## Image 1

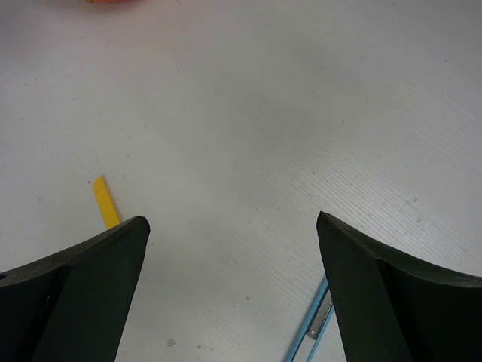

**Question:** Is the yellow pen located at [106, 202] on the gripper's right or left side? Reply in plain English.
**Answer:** Easy: left.

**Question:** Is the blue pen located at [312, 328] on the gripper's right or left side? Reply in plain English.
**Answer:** Right, I think.

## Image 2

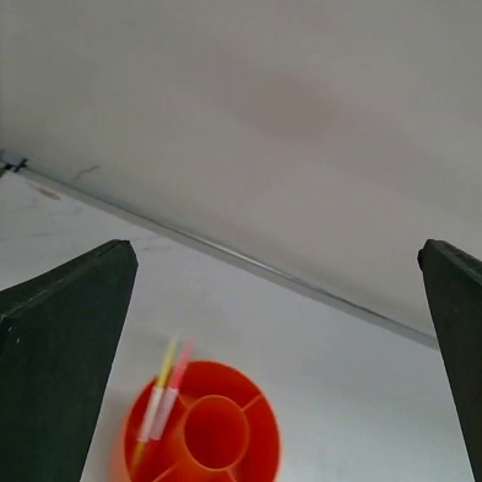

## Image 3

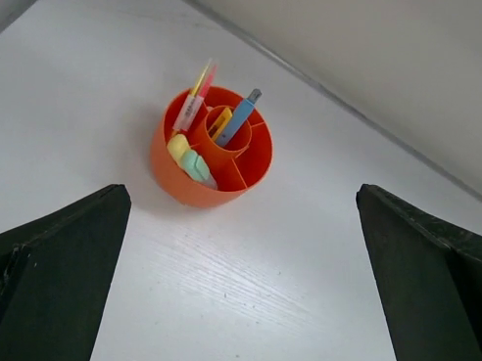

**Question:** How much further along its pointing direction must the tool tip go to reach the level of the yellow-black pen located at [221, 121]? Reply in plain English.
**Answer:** 25.0 cm in the pointing direction.

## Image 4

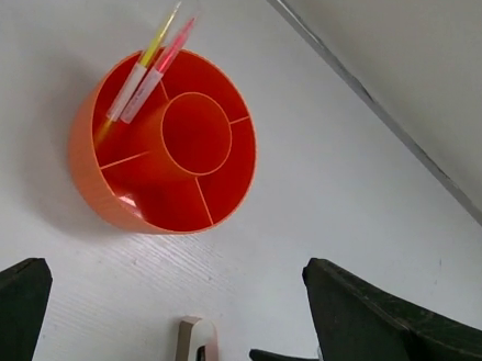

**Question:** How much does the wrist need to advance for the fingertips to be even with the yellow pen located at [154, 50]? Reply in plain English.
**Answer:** Approximately 21.7 cm.

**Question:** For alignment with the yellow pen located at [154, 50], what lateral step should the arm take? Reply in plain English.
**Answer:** Best guess: 2.3 cm to the left.

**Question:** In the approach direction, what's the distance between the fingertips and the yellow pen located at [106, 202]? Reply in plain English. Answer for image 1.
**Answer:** 9.5 cm in the pointing direction.

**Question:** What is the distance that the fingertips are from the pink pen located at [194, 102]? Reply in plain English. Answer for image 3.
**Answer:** roughly 34.8 cm

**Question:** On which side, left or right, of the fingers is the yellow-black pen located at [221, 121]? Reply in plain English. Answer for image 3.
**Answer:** I'm going with left.

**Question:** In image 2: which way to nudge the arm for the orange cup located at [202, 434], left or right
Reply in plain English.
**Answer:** It's left for the orange cup located at [202, 434].

